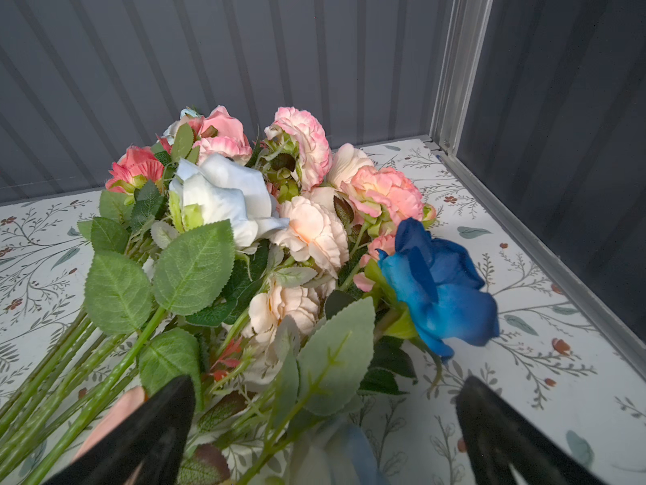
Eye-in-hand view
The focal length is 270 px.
Tracing a straight line with your finger from the deep blue rose at (x=430, y=273) toward the bloom at (x=314, y=235), do you move left or right?
Answer:
left
If the robot finishes with the bloom at (x=314, y=235) and moves on to the deep blue rose at (x=430, y=273), is its sideways motion in the image to the right or left?
Answer:
right
Which side of the floral table cover at (x=551, y=366) do I nudge, right or left, so it ends up farther from the middle of the image?
Answer:
left
